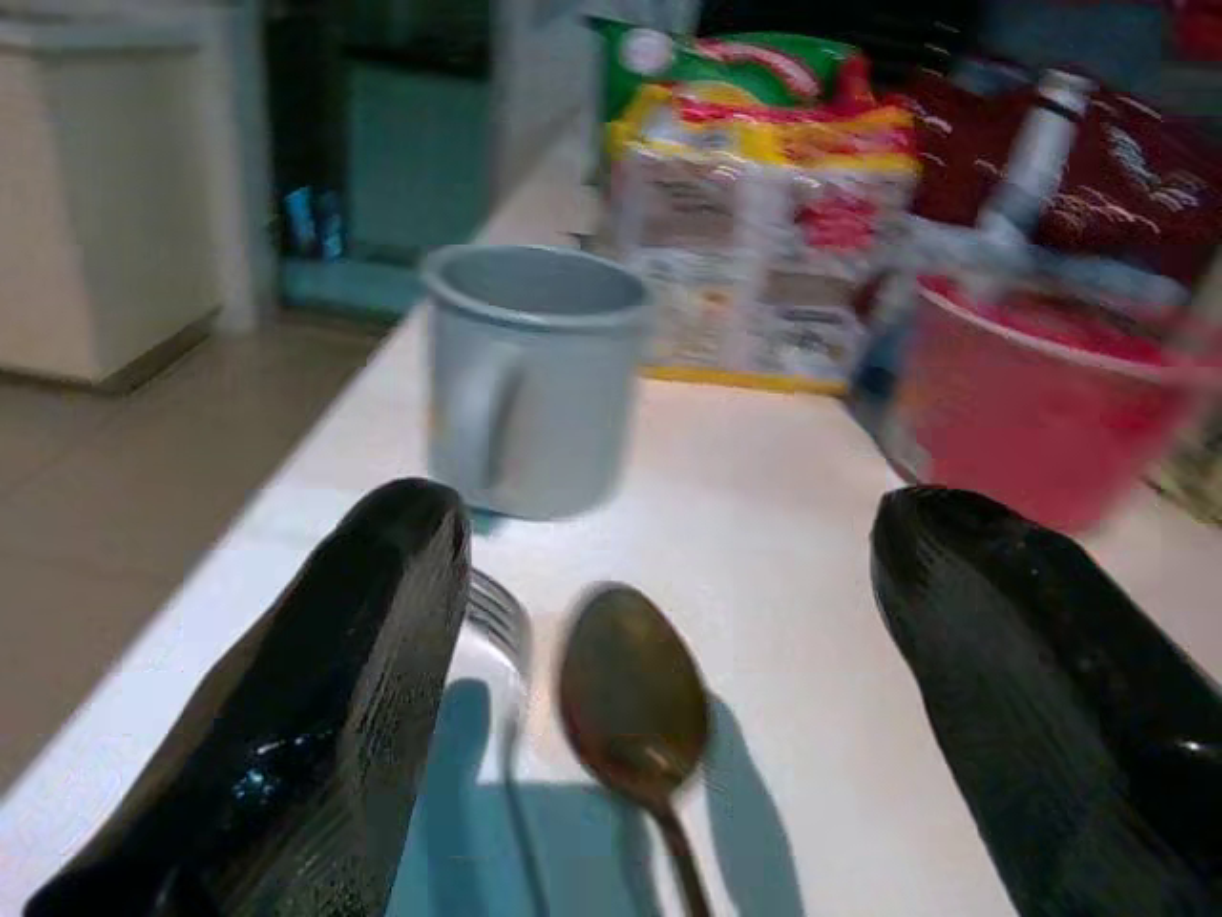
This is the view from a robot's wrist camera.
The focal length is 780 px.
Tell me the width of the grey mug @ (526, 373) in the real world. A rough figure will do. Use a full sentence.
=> A grasp on the grey mug @ (526, 373) requires a jaw opening of about 7 centimeters.
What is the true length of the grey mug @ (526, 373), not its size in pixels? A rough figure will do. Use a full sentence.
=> The longest visible dimension of the grey mug @ (526, 373) is 11 centimeters.
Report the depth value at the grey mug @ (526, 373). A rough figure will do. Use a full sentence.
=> The depth of the grey mug @ (526, 373) is 24 centimeters.
